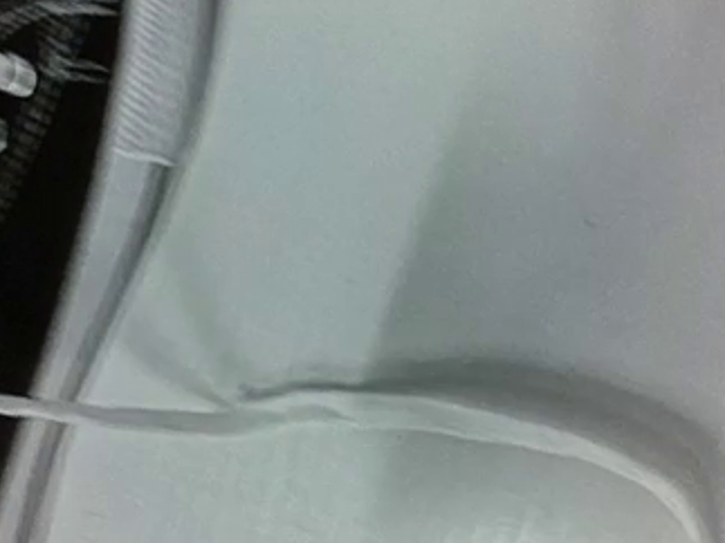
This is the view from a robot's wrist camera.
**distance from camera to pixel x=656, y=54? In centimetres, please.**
14.6

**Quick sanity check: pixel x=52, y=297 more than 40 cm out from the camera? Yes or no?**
no

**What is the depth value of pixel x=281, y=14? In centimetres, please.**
17.5

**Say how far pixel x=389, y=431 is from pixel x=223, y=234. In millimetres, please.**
60

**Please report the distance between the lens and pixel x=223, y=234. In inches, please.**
7.1

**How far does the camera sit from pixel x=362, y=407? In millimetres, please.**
169

